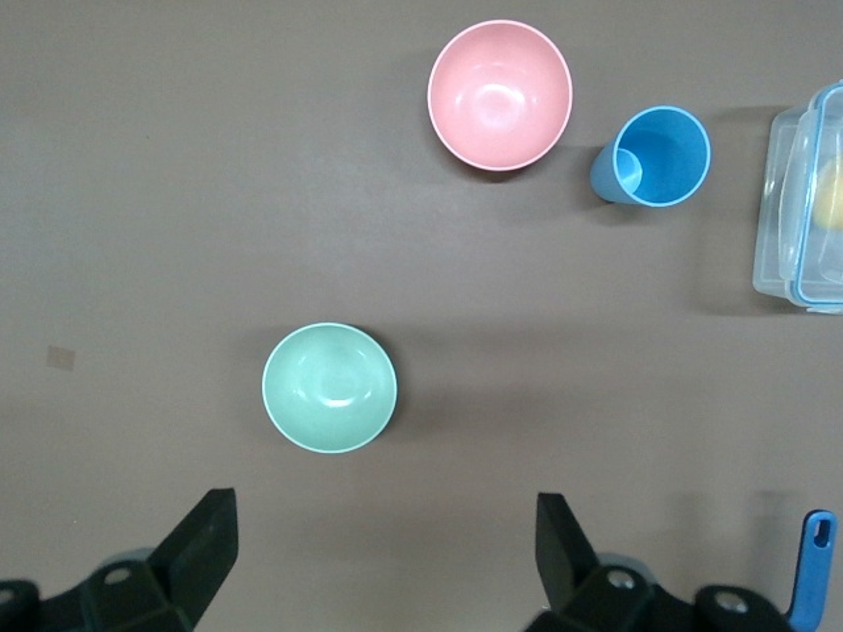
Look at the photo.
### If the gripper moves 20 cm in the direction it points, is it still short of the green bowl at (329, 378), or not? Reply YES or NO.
YES

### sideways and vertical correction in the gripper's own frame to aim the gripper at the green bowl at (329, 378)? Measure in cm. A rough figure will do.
Left by 9 cm and down by 5 cm

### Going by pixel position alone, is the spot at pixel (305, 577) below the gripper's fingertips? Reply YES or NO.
YES

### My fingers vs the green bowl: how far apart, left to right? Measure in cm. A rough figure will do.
Left by 9 cm

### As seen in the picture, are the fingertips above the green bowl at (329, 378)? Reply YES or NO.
NO

